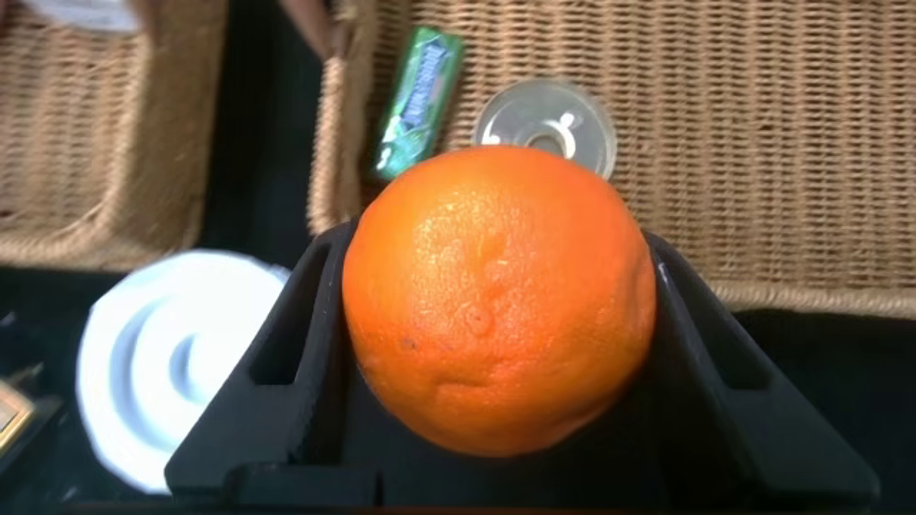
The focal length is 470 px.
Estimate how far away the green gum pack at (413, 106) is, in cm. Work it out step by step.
True span ≈ 2.7 cm
Opposite edges: (392, 100), (442, 116)
Span in the image = √((442 - 392)² + (116 - 100)²) = 52 px
Distance from the camera = focal length · true span / span in the image = 470 · 2.7 / 52 = 24.4 cm
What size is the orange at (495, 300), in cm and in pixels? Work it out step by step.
True span ≈ 6.4 cm
Opposite edges: (351, 337), (649, 262)
Span in the image = √((649 - 351)² + (337 - 262)²) = 307 px
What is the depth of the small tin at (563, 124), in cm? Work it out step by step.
True span ≈ 6.1 cm
Opposite edges: (488, 104), (616, 139)
Span in the image = √((616 - 488)² + (139 - 104)²) = 133 px
Distance from the camera = focal length · true span / span in the image = 470 · 6.1 / 133 = 21.6 cm
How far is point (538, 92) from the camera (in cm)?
21.6
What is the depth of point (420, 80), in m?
0.236
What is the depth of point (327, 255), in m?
0.112
